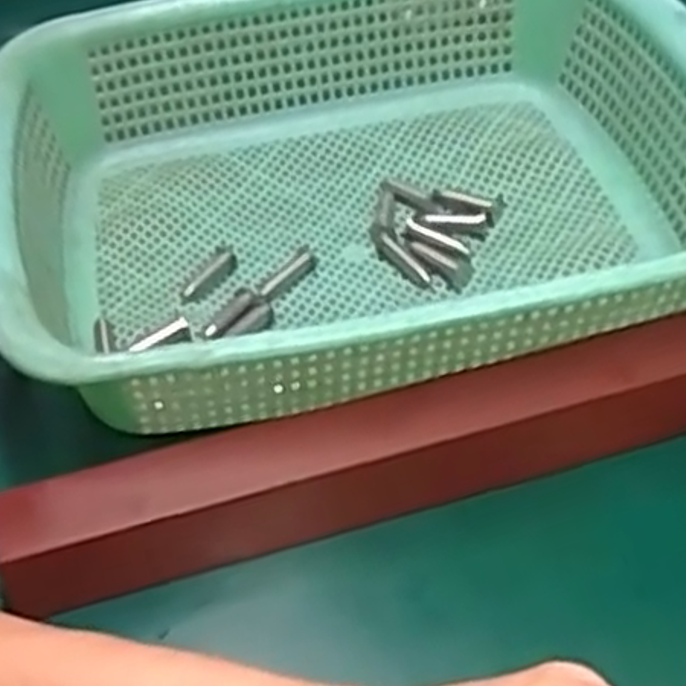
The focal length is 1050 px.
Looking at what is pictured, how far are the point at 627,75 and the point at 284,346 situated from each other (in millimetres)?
234

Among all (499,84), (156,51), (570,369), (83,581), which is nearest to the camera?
(83,581)

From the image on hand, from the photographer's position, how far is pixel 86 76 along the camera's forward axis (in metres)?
0.471

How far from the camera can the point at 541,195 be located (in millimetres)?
490

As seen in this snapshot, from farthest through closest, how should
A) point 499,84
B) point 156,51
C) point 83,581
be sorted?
point 499,84
point 156,51
point 83,581

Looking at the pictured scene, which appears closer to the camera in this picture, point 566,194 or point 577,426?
point 577,426

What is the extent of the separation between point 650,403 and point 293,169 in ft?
0.660

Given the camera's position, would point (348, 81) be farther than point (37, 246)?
Yes

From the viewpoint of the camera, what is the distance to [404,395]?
14.83 inches

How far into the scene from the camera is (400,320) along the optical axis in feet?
1.125

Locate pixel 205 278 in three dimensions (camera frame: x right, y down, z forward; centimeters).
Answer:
(-5.9, -2.8, 45.0)

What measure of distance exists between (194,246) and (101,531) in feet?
0.566

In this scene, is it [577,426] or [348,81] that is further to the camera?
[348,81]

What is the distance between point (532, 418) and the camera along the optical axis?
0.370 meters

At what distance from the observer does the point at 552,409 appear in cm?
37.1

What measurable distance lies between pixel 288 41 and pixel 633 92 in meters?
0.158

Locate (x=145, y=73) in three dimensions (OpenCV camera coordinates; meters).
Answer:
(-0.093, -0.127, 0.481)

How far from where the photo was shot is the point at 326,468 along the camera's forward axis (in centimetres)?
35.5

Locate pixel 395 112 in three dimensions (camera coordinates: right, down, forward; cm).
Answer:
(2.6, -11.5, 52.1)

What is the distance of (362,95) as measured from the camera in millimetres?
520

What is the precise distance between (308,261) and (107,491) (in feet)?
0.519

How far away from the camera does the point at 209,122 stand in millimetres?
510

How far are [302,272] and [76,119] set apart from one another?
13.0 centimetres
